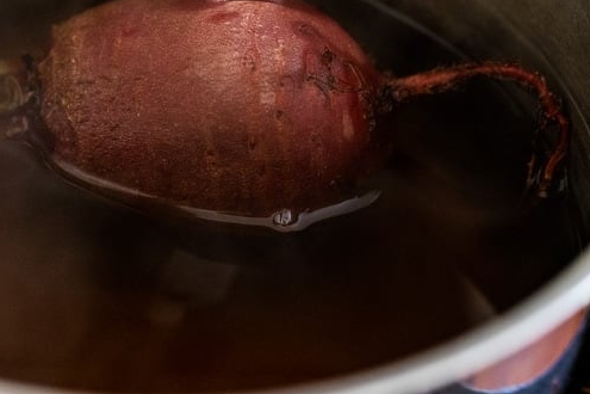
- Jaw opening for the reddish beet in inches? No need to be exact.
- 2 inches
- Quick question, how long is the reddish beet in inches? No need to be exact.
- 6 inches
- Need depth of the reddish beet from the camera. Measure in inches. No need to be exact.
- 14 inches
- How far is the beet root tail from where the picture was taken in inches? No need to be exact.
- 14 inches
